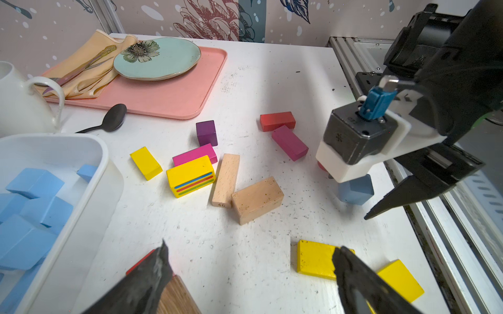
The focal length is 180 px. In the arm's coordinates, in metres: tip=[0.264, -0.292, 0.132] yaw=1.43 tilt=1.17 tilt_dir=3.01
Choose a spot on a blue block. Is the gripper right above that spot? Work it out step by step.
Blue block: at (42, 179)
Going straight down, the gripper lands at: (251, 282)
Error right in the image ≈ -0.265 m
Error up in the image ≈ 0.099 m
Image right, in the arm's axes = (cos(yaw), sin(yaw)) = (cos(1.43), sin(1.43)) = (0.140, 0.990)
Image up, in the arm's axes = (-sin(yaw), cos(yaw)) = (-0.990, 0.140)
Move = error right × image right + error up × image up = -0.265 × (0.140, 0.990) + 0.099 × (-0.990, 0.140) = (-0.135, -0.248) m
Goal = tip + move = (0.264, -0.292) + (-0.135, -0.248) = (0.129, -0.540) m
Distance to move = √((-0.135)² + (-0.248)²) = 0.282 m
Lined up (within 0.02 m)? 0.282 ≥ 0.02, so no
